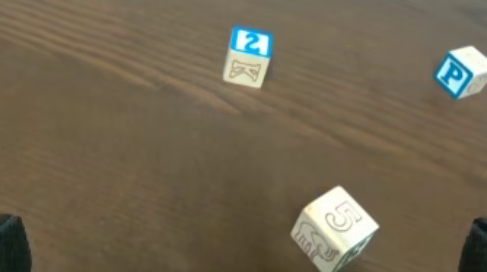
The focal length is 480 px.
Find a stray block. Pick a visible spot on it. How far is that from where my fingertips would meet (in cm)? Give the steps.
Where the fingertips would meet: pixel (236, 242), depth: about 9.5 cm
Stray block: pixel (252, 42), depth: about 33.5 cm
Forward = object depth - fingertip depth = 33.5 - 9.5 = 24.0 cm
Right of the fingertips: about 0.9 cm
Down from the fingertips: about -5.7 cm
Distance = sqrt(forward^2 + right^2 + down^2) = sqrt(24.0^2 + 0.9^2 + (-5.7)^2) = 24.7 cm
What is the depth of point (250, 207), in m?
0.272
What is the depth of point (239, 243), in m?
0.254
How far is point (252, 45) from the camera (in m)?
0.332
